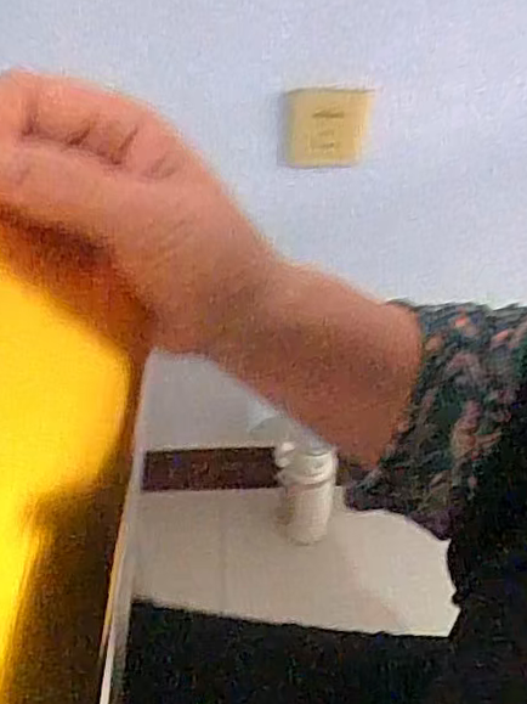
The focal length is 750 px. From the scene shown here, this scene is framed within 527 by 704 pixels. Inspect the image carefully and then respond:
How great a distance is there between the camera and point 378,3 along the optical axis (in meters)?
0.652

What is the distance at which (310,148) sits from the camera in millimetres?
832

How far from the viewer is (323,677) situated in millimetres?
518

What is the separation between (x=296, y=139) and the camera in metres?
0.823

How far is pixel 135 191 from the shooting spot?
10.02 inches

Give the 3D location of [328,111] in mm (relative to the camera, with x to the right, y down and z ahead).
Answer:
(66, -244, 807)

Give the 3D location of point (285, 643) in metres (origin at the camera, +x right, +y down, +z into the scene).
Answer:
(0.017, 0.217, 0.534)

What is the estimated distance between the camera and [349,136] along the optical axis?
828 mm

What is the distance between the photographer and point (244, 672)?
52.1cm

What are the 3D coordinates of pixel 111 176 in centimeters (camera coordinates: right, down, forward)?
(-5.0, -5.6, 25.0)

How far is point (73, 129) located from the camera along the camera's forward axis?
250 mm

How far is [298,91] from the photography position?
0.786 m
